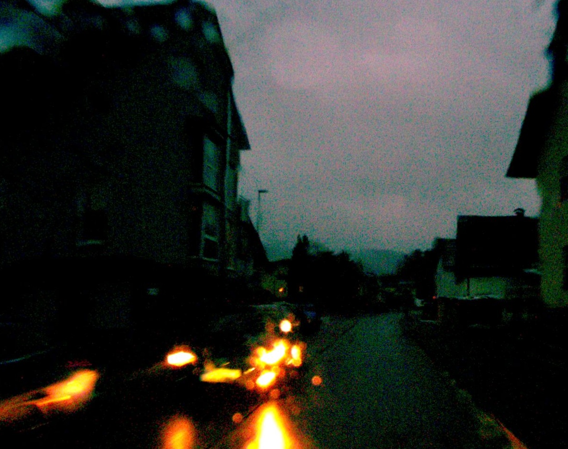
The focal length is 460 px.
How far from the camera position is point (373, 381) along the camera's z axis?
791 cm

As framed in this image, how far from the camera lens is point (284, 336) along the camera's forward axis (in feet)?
26.6

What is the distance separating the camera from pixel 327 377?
8.59 meters

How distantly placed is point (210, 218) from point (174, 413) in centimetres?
1475

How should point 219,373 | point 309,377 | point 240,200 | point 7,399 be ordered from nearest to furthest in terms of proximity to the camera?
1. point 7,399
2. point 219,373
3. point 309,377
4. point 240,200

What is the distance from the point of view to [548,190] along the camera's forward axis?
1457 cm

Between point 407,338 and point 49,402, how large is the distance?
44.9 feet

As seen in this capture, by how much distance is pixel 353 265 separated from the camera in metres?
66.2

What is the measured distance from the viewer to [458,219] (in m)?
40.2

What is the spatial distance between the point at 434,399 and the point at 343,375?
2740mm

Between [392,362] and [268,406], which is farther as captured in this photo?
[392,362]

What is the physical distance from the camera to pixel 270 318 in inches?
369

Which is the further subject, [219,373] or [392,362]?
[392,362]

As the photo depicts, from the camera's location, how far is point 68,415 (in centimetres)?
526

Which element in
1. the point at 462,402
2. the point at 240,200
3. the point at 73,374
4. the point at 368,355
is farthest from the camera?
the point at 240,200

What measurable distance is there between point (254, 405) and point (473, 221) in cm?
3737

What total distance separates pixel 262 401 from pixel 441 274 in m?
43.6

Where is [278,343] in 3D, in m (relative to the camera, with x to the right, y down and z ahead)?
(-0.08, 1.91, 7.55)

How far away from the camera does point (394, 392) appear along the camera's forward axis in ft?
22.8

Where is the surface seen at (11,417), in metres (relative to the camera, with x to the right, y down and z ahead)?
(-2.33, 1.69, 4.44)

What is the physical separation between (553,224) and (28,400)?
14813 mm

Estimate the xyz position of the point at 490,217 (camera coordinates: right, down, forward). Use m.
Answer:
(18.63, -0.88, 39.60)

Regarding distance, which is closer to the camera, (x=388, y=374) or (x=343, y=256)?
(x=388, y=374)
